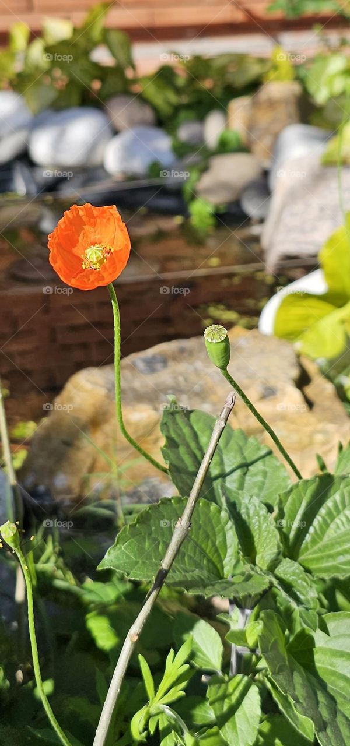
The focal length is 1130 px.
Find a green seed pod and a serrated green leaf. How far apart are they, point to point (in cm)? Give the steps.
Green seed pod: pixel (218, 345), depth ≈ 48.5 cm
Serrated green leaf: pixel (194, 554), depth ≈ 58.2 cm
Gap across the image ≈ 10.5 cm
Depth gap = 58.2 - 48.5 = 9.7 cm
Distance = sqrt(gap across the image^2 + depth gap^2) = sqrt(10.5^2 + 9.7^2) = 14.3 cm
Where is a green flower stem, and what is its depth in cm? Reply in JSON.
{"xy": [119, 383], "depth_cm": 53.6}
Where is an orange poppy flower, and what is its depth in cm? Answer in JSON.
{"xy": [88, 246], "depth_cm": 54.2}
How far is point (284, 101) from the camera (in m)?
2.014
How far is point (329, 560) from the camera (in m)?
0.587
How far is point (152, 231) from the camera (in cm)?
178.5
